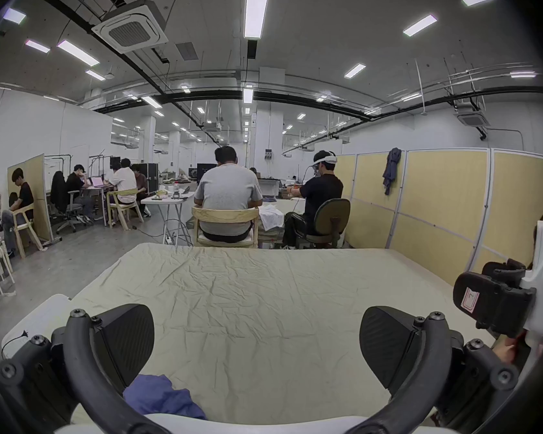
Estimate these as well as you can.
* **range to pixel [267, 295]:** 29.4 inches
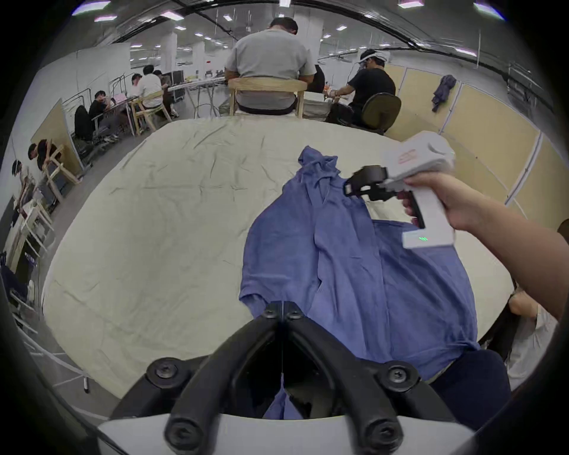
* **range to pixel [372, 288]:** 9.5 inches
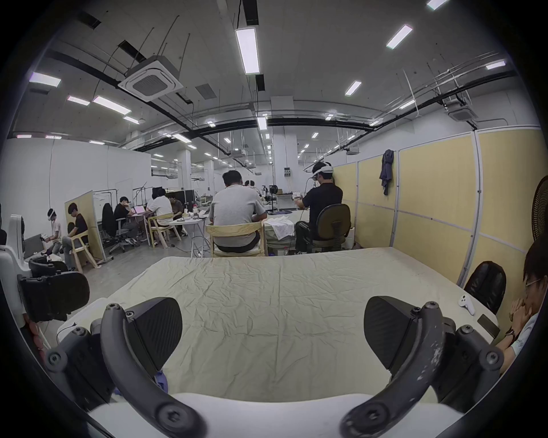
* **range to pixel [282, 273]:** 36.8 inches
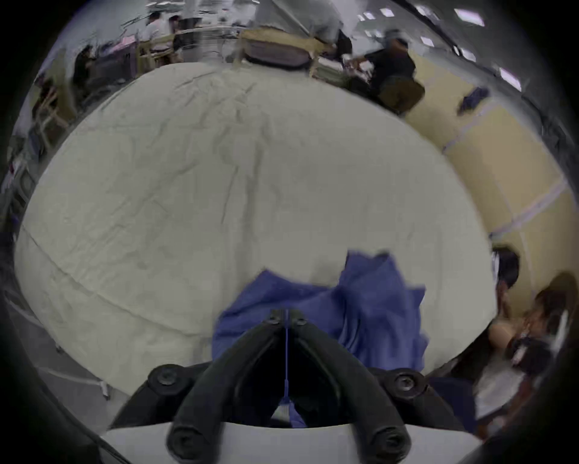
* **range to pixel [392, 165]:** 14.2 inches
